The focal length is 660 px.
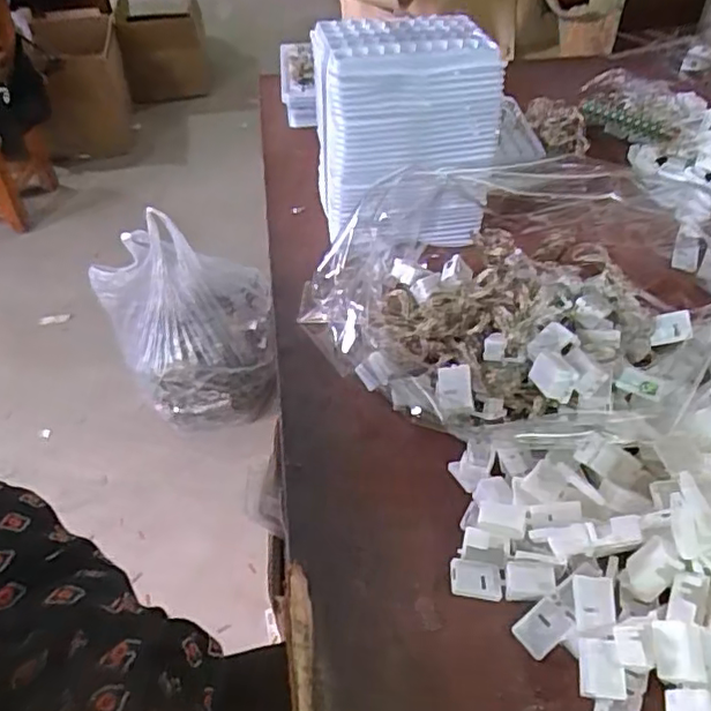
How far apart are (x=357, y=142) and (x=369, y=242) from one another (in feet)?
0.308

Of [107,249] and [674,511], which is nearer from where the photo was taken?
[674,511]

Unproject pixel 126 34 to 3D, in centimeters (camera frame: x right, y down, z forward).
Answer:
(-77.6, -109.0, 222.9)

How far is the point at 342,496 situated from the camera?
0.398 meters

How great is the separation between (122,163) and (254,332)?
1.263 metres

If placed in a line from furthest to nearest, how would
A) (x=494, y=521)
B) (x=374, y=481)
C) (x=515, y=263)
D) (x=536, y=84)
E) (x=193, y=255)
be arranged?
(x=193, y=255) → (x=536, y=84) → (x=515, y=263) → (x=374, y=481) → (x=494, y=521)

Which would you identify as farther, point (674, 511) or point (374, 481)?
point (374, 481)

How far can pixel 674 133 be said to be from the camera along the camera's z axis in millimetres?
637

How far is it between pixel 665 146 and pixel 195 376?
90.9cm

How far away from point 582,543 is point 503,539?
4.3cm

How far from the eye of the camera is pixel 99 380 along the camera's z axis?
1390 millimetres

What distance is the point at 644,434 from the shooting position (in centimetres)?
38.0

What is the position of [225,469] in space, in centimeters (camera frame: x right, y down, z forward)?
(-23.7, 20.8, 121.0)

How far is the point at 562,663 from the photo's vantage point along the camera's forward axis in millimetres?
329

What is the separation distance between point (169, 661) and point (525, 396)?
239 millimetres

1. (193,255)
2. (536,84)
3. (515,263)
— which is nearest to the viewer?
(515,263)

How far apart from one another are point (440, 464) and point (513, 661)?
0.120 meters

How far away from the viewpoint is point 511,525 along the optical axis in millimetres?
353

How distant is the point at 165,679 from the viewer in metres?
0.235

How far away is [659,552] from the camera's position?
324mm

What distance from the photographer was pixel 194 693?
24.7 centimetres

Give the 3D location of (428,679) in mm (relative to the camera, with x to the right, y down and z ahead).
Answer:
(36, 160, 326)
